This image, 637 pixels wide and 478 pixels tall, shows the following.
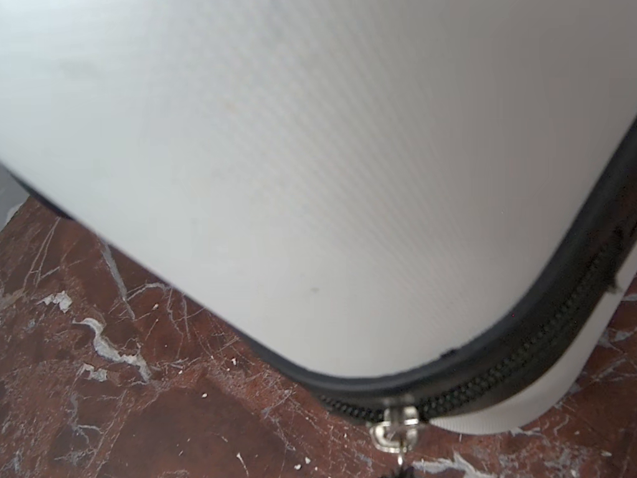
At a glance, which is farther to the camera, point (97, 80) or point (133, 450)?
point (133, 450)

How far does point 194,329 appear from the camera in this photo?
0.314 meters

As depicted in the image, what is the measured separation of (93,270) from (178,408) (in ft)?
0.638

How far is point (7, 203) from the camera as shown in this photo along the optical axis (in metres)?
0.642

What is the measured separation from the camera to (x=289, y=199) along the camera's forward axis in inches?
2.21

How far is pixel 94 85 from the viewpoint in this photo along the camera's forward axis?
0.055m

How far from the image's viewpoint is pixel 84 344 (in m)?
0.373

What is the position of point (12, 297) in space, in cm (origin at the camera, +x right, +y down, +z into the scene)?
(-29.8, 5.6, 48.2)

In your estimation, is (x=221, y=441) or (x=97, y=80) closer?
(x=97, y=80)

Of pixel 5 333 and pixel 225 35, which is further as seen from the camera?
pixel 5 333

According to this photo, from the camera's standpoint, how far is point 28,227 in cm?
55.3

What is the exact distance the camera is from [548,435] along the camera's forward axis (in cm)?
16.1

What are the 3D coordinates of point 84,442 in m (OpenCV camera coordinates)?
(-0.154, 0.131, 0.315)

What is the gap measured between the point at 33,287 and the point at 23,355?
78 millimetres

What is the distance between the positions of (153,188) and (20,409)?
0.400 m

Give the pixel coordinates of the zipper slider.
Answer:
(395, 428)

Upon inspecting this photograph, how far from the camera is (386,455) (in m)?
0.195

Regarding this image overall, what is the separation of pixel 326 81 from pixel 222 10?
0.041 feet
